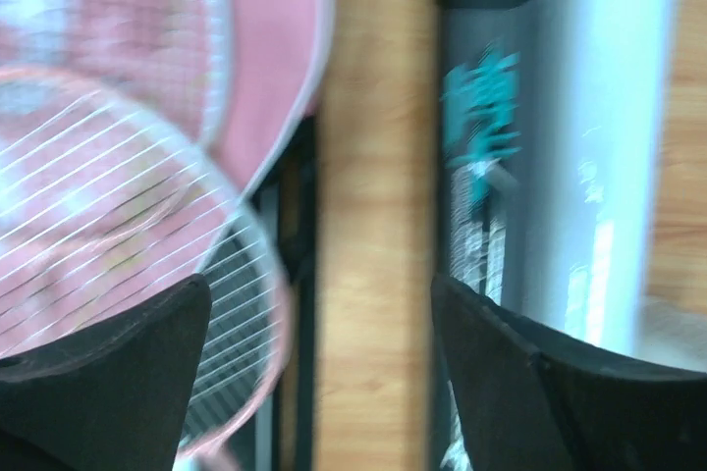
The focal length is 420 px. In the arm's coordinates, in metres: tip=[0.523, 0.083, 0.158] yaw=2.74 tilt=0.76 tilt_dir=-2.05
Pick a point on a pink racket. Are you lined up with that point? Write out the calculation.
Pink racket: pixel (76, 208)
Going straight down, the gripper lands at: (304, 237)
Offset right in the picture ≈ -0.127 m
Offset up in the picture ≈ 0.023 m
Picture right, in the arm's axes = (cos(yaw), sin(yaw)) = (cos(2.74), sin(2.74)) = (-0.920, 0.391)
Picture up, in the arm's axes = (-sin(yaw), cos(yaw)) = (-0.391, -0.920)
Move = offset right × picture right + offset up × picture up = -0.127 × (-0.920, 0.391) + 0.023 × (-0.391, -0.920) = (0.108, -0.071) m
New position = tip + move = (0.523, 0.083) + (0.108, -0.071) = (0.631, 0.012) m
Length of the move = √(0.108² + (-0.071)²) = 0.129 m
Lined up (within 0.02 m)? 0.129 ≥ 0.02, so no
